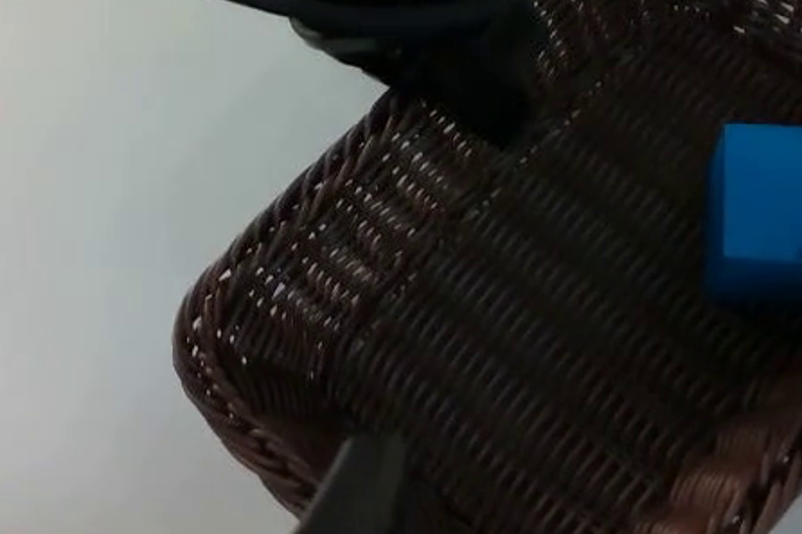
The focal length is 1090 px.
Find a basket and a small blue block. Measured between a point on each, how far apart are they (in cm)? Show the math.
Basket: pixel (612, 432), depth ≈ 40.2 cm
Small blue block: pixel (795, 222), depth ≈ 36.6 cm
Offset in the image plane ≈ 9.5 cm
Depth offset = 40.2 − 36.6 = 3.6 cm
Straight-line distance = √(offset in the image plane² + depth offset²) = √(9.5² + 3.6²) = 10.2 cm
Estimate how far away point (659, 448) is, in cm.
39.7
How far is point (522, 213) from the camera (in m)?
0.439
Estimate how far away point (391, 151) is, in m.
0.406
